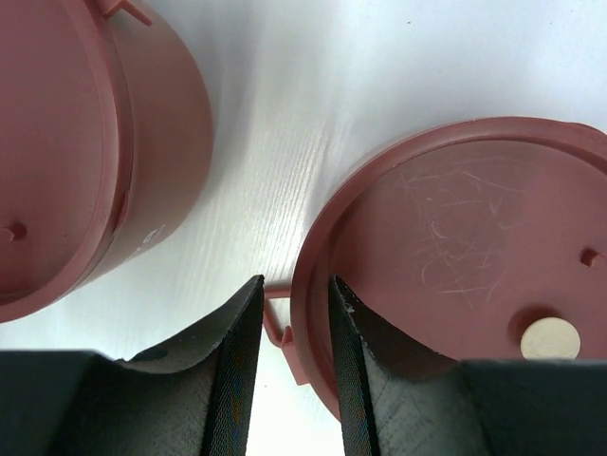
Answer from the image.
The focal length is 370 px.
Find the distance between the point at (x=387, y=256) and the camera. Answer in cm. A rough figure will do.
17 centimetres.

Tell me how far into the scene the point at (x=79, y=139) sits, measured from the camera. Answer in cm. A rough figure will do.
12 centimetres.

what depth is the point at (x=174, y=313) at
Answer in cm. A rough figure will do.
24 centimetres.

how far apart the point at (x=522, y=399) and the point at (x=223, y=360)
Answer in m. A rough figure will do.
0.05 metres.

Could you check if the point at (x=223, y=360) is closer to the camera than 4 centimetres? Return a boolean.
False

